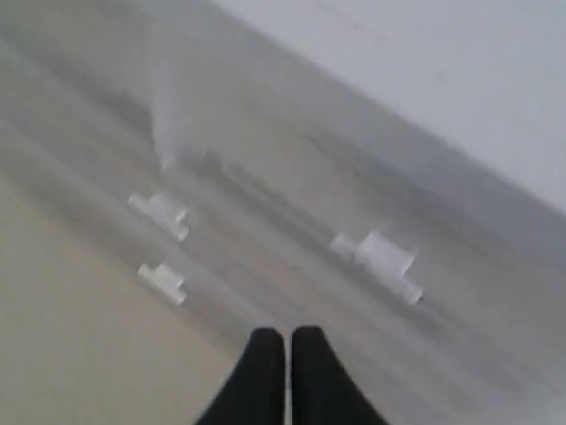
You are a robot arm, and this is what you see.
### Tell me how far it is between the surface at x=304, y=88 and the pale beige tabletop near x=18, y=357. Report lengths in inches.
10.2 inches

### Which has more distance from the camera: the surface at x=375, y=282 or the surface at x=207, y=350?
The surface at x=207, y=350

